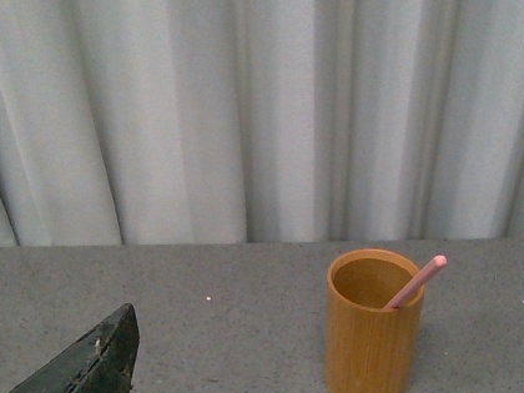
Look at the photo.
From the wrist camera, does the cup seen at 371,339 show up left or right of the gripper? Right.
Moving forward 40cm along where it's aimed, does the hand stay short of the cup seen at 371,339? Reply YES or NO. NO.
